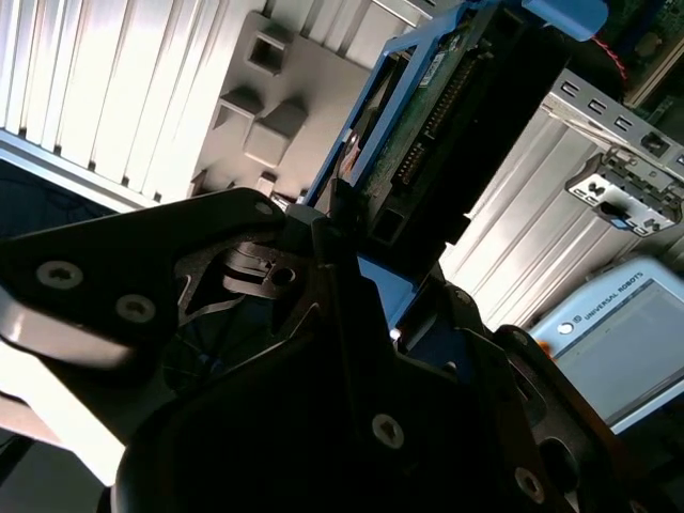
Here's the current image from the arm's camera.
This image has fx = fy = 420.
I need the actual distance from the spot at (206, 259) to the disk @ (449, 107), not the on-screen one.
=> Approx. 3.0 inches
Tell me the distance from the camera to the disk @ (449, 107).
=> Approx. 4.6 inches
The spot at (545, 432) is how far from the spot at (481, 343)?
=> Approx. 1.1 inches
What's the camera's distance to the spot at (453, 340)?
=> Approx. 4.2 inches
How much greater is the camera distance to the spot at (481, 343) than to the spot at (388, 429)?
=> Approx. 1.3 inches
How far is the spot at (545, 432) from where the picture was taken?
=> Approx. 4.0 inches
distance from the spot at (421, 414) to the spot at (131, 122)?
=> Approx. 19.0 inches
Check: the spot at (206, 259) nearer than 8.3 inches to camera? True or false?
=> True
